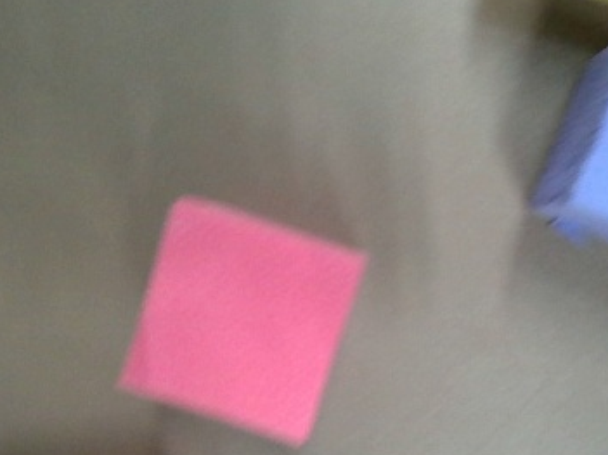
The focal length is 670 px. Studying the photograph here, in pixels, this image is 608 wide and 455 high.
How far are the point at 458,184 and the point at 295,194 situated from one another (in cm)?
6.2

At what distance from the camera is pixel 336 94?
0.851 feet

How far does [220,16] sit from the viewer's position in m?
0.264

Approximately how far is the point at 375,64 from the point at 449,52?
0.093 feet

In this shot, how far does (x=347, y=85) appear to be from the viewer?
25.9cm

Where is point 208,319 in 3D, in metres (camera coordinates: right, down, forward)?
(-0.028, 0.028, 0.205)

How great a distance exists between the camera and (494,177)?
254 millimetres

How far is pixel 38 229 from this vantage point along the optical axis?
27.0 centimetres

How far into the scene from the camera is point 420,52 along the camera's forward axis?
0.256 m

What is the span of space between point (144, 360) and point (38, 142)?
108 mm

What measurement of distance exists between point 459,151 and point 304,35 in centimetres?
7.3

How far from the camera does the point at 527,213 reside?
253 millimetres

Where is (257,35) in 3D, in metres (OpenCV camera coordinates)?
(-0.016, -0.071, 0.262)

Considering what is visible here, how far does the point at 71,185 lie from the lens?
0.882 feet

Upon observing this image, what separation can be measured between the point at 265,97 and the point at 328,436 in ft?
0.436

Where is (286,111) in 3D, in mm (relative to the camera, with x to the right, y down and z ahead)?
(-6, -43, 261)

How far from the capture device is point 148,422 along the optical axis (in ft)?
0.873

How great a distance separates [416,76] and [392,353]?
106 millimetres
